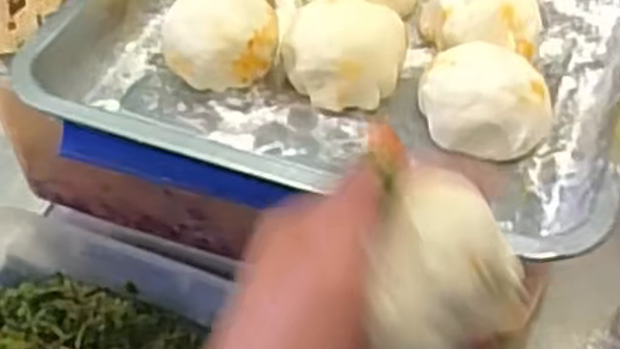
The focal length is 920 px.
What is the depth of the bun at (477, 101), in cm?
52.9
